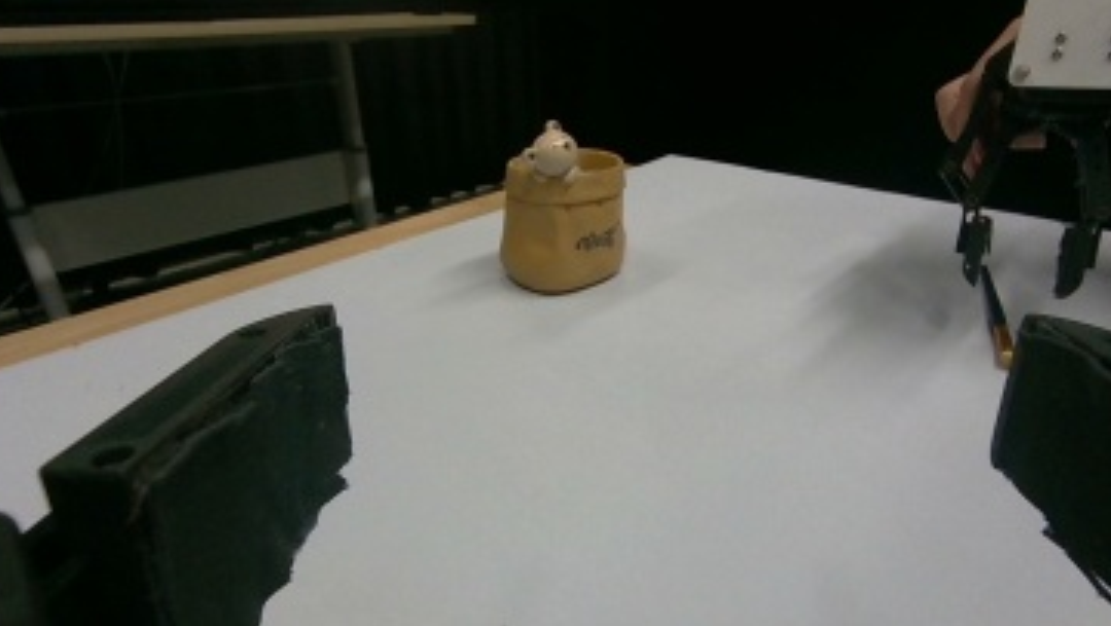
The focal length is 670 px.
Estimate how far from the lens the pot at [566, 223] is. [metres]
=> 0.421 metres.
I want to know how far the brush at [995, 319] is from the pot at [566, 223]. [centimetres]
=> 26.7 centimetres.
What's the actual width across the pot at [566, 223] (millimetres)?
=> 76 millimetres.
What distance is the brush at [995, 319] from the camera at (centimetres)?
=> 40.2 centimetres.
